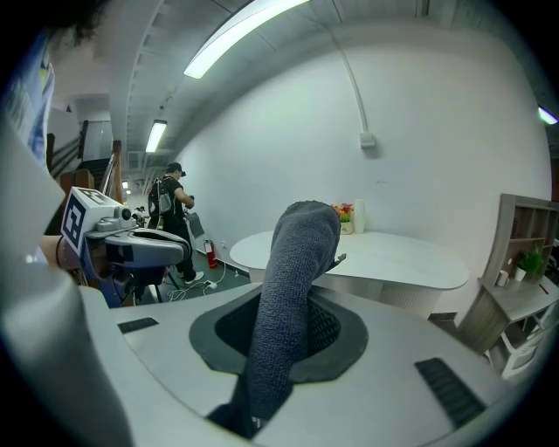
Camera distance of the spot at pixel (241, 134)?
[A] 0.64 m
[B] 1.21 m
=> [B]
Work out how far the spot at pixel (236, 267) is from the spot at pixel (241, 134).
[A] 2.99 m
[B] 5.17 m
[C] 1.72 m
=> [C]
For my depth test, please say which of the spot at pixel (203, 108) and the spot at pixel (327, 187) is the farther object.
[A] the spot at pixel (327, 187)
[B] the spot at pixel (203, 108)
=> [B]
Estimate the camera's range to the spot at pixel (236, 267).
[A] 1.83 m
[B] 1.05 m
[C] 0.35 m
[D] 0.60 m
=> [A]
Which one is less deep in the scene, the spot at pixel (231, 145) or the spot at pixel (177, 125)?
[A] the spot at pixel (177, 125)
[B] the spot at pixel (231, 145)
=> [B]
